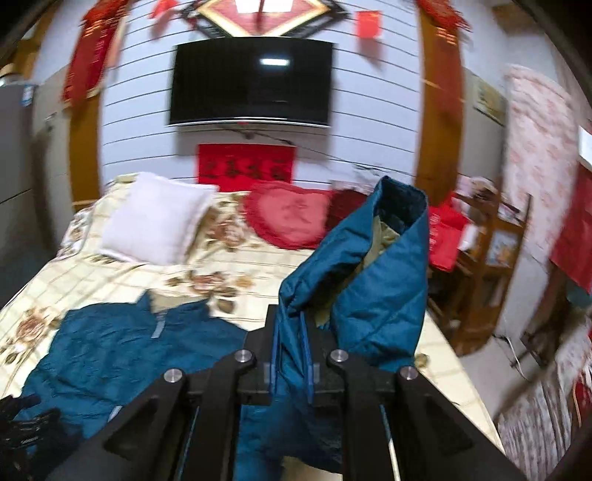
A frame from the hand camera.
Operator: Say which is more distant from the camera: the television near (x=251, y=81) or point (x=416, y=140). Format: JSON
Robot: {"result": "point (x=416, y=140)"}
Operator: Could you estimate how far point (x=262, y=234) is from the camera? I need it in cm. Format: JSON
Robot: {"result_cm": 100.8}
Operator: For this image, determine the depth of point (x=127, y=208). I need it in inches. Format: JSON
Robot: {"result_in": 28.1}
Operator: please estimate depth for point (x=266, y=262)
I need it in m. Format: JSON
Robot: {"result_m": 0.847}
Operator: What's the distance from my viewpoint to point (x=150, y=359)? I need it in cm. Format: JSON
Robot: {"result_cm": 31.9}
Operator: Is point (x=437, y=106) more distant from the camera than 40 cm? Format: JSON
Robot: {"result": true}
